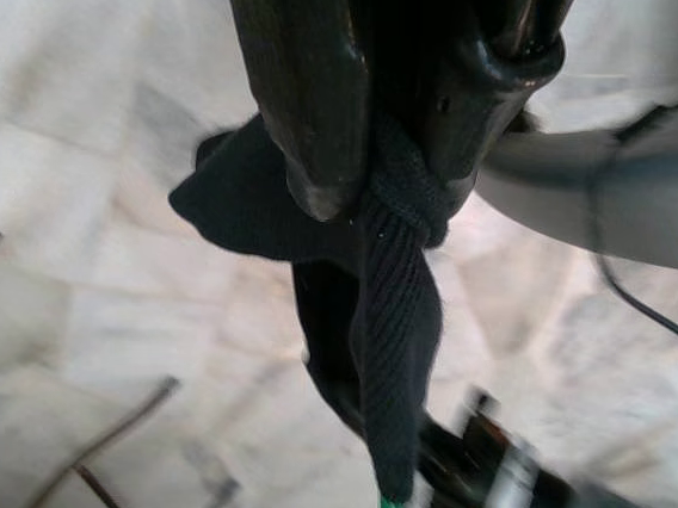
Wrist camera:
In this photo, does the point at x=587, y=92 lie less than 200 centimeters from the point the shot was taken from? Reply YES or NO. YES
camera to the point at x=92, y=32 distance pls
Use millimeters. Estimated at 715 millimeters.
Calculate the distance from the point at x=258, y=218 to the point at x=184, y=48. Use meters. Estimated: 0.716 meters.
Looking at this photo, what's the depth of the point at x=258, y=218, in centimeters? Somewhere near 13.8 centimeters.
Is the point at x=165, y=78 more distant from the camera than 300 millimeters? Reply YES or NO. YES
